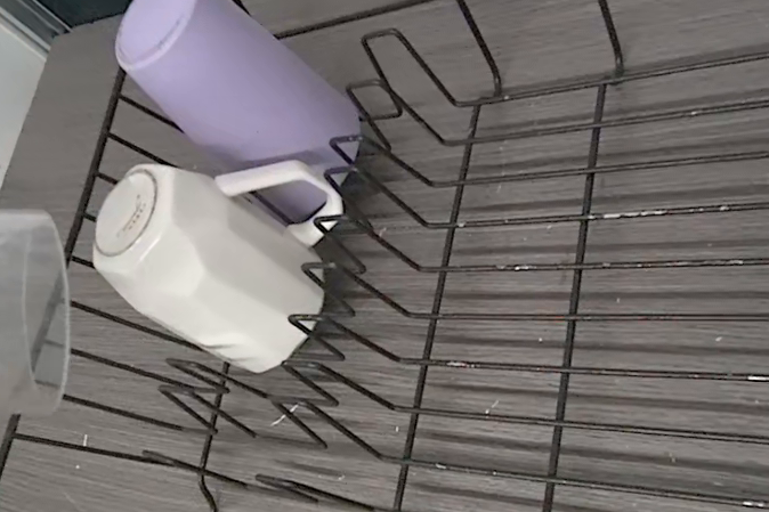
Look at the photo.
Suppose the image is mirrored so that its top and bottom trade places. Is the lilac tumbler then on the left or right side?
left
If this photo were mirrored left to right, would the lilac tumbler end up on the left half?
no
